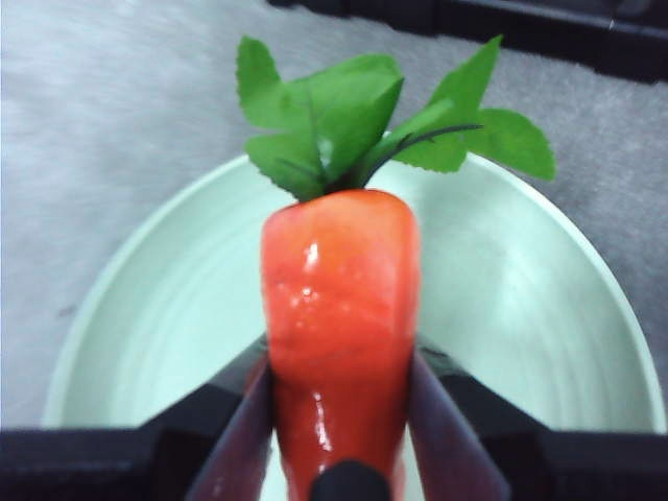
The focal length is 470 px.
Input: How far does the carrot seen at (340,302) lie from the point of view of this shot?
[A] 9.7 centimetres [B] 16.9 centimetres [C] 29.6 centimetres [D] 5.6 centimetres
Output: [A]
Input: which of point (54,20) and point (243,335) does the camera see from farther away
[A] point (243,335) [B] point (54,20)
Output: [B]
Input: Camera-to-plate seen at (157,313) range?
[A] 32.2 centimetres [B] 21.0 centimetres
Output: [B]
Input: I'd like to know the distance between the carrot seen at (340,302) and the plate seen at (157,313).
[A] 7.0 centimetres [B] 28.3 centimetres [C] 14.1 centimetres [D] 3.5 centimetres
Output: [C]
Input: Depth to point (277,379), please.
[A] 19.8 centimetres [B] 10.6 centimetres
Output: [B]
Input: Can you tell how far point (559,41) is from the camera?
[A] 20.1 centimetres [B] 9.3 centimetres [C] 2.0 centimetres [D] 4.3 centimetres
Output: [A]
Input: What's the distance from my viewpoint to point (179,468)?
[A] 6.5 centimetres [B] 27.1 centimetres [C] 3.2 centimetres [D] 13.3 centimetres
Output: [A]
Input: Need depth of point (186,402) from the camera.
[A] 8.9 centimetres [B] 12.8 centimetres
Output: [A]
